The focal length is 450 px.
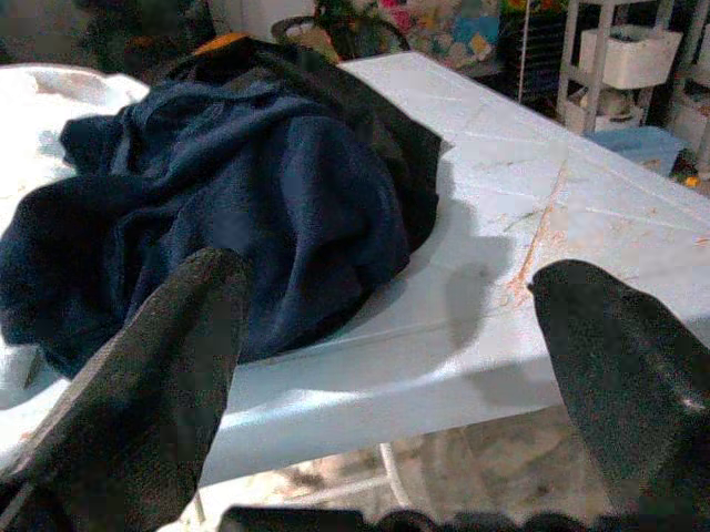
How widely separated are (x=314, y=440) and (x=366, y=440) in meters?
0.024

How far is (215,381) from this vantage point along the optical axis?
0.265 feet

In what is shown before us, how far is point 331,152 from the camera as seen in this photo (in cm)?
21.9

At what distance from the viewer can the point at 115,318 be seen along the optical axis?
190mm

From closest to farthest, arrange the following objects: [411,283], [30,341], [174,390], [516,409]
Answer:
[174,390] < [30,341] < [516,409] < [411,283]

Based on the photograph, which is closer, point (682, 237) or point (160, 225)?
point (160, 225)

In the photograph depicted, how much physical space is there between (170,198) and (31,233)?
56mm

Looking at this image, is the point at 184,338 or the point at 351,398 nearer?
the point at 184,338

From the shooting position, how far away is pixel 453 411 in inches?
8.18

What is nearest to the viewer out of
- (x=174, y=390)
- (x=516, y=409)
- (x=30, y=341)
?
(x=174, y=390)

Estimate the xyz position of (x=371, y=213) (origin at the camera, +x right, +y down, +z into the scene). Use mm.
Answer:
(8, -23, 222)

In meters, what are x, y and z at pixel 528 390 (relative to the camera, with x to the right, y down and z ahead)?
(0.082, 0.062, 0.210)

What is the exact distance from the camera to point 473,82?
24.61 inches

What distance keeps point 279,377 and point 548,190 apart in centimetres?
24.0

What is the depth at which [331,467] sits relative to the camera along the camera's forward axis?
90.5 cm

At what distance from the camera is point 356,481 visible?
87.2cm

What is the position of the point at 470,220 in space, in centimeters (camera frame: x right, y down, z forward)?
(8.0, -2.7, 30.9)

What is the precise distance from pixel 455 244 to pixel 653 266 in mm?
109

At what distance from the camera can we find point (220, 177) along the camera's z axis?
0.209 m

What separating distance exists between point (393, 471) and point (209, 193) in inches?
27.07

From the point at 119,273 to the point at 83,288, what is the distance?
15 millimetres

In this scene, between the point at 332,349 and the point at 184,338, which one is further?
the point at 332,349

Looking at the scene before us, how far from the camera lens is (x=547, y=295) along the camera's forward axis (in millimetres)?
100
